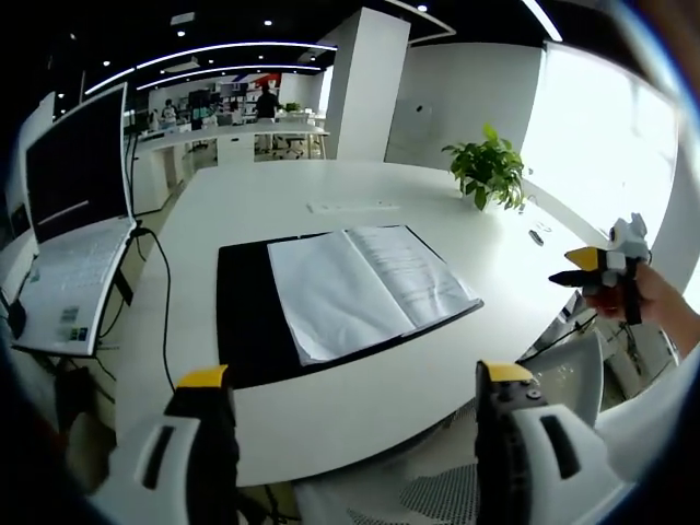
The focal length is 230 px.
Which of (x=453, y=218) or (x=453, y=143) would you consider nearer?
(x=453, y=218)

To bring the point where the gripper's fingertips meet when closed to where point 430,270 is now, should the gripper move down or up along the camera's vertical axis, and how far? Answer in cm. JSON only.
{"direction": "up", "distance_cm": 4.1}

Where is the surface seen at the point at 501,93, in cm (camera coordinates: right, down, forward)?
(174.8, -200.0, 173.1)

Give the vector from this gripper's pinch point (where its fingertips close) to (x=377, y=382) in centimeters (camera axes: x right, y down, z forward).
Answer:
(2.9, 10.2, 16.4)

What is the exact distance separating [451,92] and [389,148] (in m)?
1.552

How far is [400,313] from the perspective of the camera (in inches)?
14.59

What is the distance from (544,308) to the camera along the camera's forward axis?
440 millimetres

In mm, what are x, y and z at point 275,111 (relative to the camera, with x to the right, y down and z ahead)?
(-1562, -3024, 3676)

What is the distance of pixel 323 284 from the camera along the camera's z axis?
15.99 inches

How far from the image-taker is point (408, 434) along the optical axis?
0.222 m

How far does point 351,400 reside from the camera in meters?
0.255

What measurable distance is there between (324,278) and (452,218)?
56.9 cm

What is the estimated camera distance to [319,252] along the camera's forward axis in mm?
478

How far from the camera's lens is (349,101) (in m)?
2.346

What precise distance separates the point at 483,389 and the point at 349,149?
10.321 feet

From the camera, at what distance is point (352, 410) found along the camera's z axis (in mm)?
244

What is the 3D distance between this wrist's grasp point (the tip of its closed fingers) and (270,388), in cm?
20.1

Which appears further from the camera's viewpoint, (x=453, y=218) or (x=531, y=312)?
(x=453, y=218)

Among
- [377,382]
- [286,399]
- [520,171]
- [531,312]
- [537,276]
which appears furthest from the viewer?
[520,171]

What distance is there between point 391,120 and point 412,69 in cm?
131.0

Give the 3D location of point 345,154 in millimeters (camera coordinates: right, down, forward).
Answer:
(-112, -1436, 2830)

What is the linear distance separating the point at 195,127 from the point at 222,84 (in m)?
1.355

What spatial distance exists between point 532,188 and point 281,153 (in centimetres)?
419.6

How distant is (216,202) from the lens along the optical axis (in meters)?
0.613

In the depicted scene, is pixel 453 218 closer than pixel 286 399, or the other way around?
pixel 286 399

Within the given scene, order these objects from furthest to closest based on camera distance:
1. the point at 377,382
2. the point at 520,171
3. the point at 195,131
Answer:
1. the point at 195,131
2. the point at 520,171
3. the point at 377,382

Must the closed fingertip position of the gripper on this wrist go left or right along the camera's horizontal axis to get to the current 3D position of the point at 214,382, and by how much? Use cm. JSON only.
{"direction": "left", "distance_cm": 6.5}
